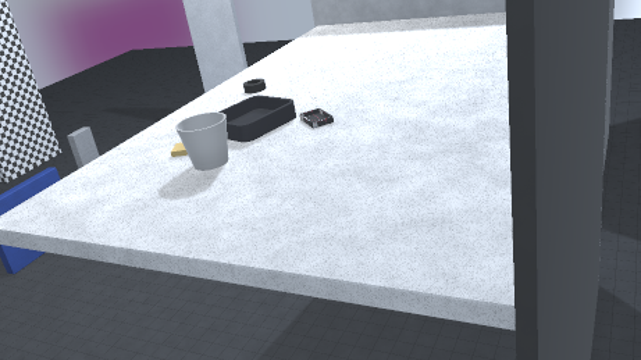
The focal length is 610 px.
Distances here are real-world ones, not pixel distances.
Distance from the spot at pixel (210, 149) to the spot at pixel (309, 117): 24 cm
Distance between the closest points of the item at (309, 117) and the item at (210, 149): 17 cm
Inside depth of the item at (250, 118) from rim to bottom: 3 cm
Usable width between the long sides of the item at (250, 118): 11 cm
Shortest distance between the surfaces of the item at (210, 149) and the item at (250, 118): 5 cm
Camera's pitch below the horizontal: 25°
